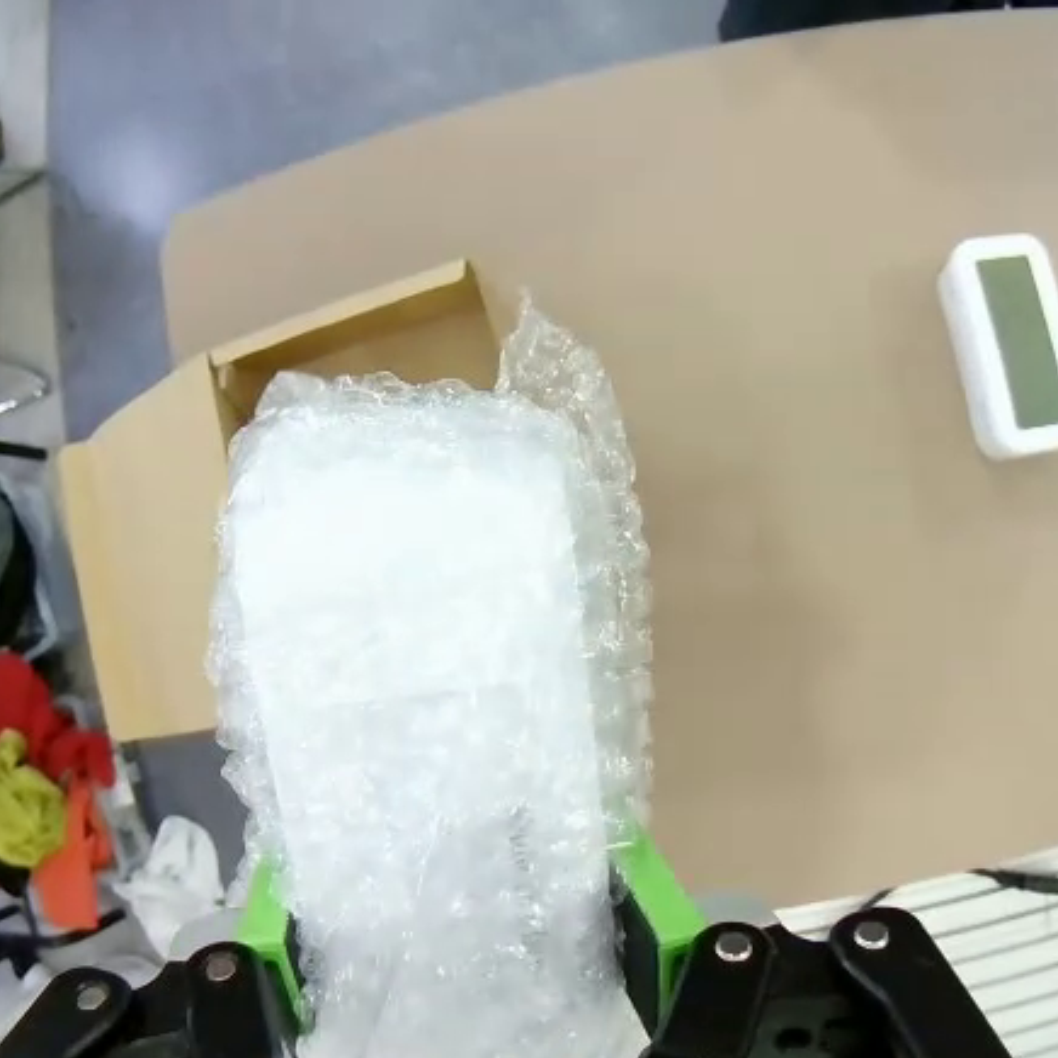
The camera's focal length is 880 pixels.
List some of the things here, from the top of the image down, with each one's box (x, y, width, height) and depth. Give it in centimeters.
cardboard box: [58, 260, 444, 480]; 59.3 cm
red garment: [32, 779, 82, 150]; 154.4 cm

